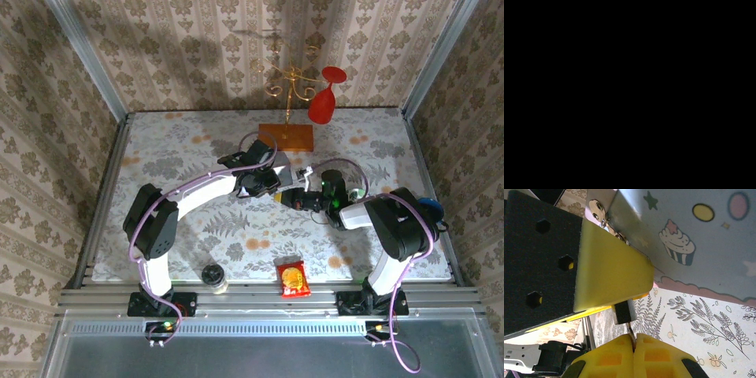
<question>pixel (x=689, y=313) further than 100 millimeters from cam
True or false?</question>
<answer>true</answer>
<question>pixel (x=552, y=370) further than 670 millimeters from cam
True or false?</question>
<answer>false</answer>
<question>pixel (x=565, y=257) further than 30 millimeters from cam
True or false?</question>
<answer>true</answer>
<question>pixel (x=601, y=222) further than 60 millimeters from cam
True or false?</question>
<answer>true</answer>
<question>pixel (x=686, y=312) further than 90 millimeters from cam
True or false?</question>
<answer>true</answer>
